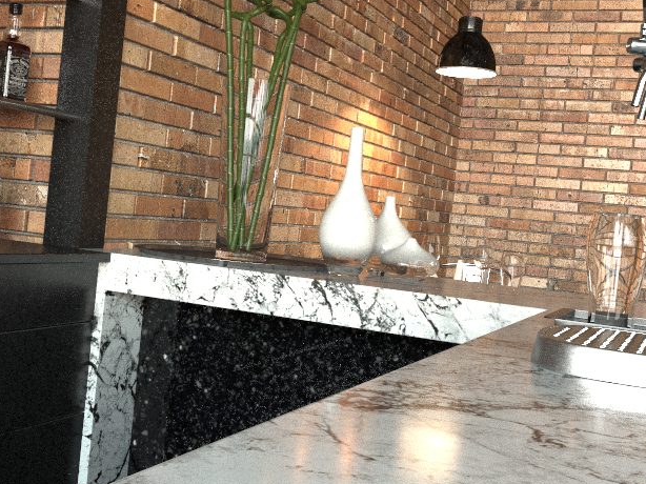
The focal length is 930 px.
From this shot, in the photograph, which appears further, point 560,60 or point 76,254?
point 560,60

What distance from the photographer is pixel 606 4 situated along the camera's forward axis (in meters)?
6.02

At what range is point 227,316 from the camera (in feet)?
8.35

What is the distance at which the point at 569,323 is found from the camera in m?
1.63

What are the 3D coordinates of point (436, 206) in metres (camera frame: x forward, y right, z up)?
(5.97, 0.71, 0.23)

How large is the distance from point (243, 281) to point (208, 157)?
0.97m

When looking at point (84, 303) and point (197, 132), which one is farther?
point (197, 132)

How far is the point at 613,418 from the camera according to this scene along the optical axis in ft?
2.87

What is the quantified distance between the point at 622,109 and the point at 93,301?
443cm

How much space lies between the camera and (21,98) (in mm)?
2457

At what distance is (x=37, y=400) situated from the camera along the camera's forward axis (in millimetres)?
2279

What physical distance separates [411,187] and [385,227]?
112 inches

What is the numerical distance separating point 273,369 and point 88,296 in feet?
1.73

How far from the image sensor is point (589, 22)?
6.08m

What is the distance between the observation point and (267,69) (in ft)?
11.5

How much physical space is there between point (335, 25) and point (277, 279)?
2091mm

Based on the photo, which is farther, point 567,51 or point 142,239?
point 567,51

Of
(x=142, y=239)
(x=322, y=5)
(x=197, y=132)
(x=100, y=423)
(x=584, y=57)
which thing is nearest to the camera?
(x=100, y=423)

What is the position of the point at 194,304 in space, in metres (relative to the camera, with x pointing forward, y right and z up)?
(2.58, -0.36, -0.17)

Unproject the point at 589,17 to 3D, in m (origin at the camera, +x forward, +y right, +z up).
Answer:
(6.06, 1.70, 1.44)

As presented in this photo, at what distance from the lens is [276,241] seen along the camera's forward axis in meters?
3.74

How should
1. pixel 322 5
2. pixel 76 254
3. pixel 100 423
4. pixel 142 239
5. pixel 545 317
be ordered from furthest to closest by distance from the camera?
pixel 322 5 → pixel 142 239 → pixel 100 423 → pixel 76 254 → pixel 545 317

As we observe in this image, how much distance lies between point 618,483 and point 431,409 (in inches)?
8.1
